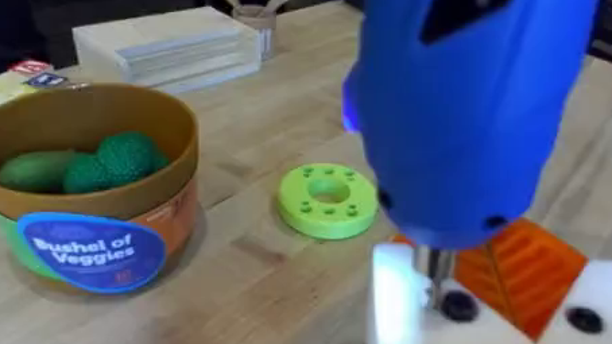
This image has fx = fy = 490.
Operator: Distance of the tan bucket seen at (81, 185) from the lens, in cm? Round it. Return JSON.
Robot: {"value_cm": 30}
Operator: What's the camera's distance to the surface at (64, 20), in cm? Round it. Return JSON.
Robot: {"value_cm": 283}
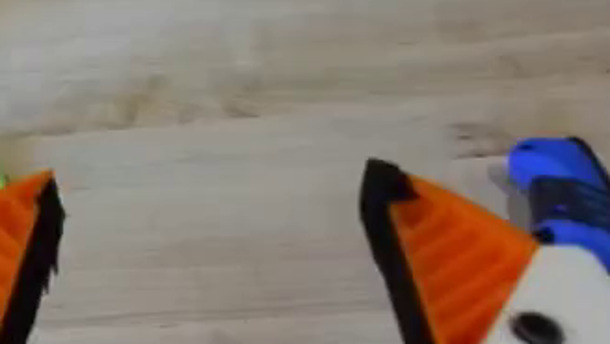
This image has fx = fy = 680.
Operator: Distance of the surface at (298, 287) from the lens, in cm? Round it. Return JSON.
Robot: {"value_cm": 39}
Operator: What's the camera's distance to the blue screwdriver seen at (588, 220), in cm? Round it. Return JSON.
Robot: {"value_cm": 37}
